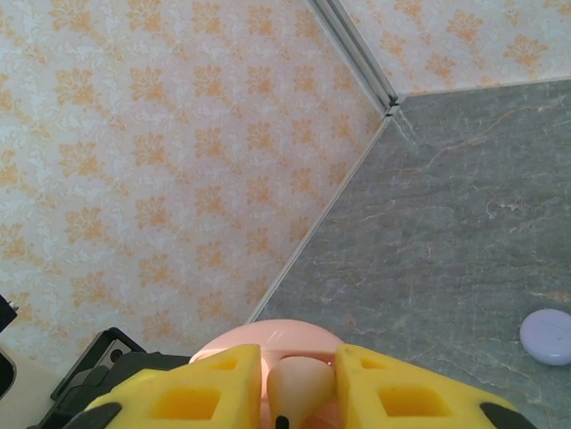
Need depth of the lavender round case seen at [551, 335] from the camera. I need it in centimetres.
approximately 32.4 centimeters

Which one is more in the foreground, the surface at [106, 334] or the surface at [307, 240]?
the surface at [106, 334]

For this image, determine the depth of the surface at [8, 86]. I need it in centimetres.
approximately 48.2 centimeters

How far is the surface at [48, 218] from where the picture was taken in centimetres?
approximately 52.7 centimeters

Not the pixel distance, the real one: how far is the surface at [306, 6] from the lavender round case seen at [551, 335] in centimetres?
approximately 63.3 centimeters

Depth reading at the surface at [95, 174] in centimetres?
approximately 54.9 centimeters

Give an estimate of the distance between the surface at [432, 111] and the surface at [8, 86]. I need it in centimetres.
approximately 62.7 centimeters

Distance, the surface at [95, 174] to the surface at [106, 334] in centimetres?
approximately 43.5 centimeters

